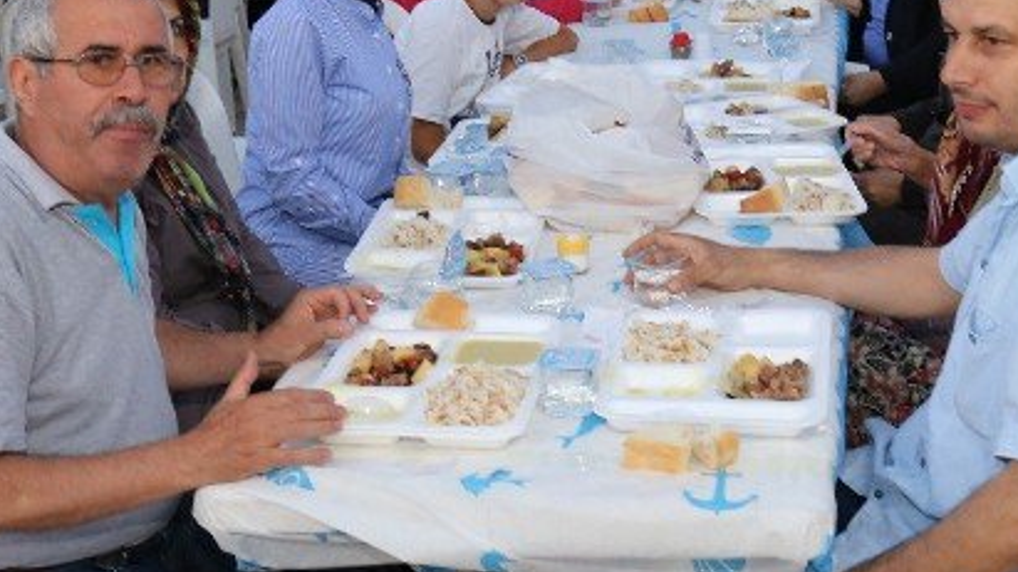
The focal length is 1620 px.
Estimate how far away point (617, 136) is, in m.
2.889
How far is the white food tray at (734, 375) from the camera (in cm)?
213.1
